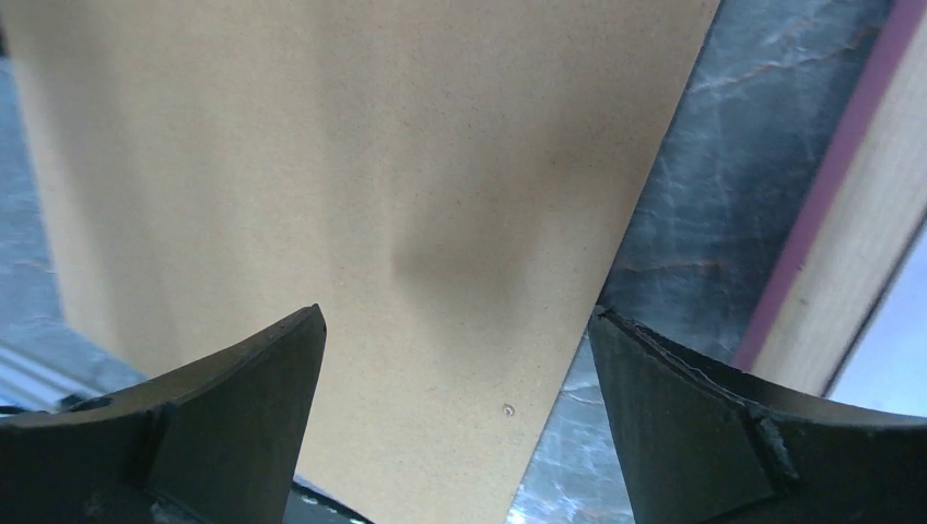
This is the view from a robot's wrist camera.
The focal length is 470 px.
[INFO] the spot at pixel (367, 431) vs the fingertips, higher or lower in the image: lower
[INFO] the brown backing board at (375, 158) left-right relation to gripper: left
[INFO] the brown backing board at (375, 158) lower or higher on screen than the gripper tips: higher
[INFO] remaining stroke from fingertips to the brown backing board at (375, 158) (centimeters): 5.3
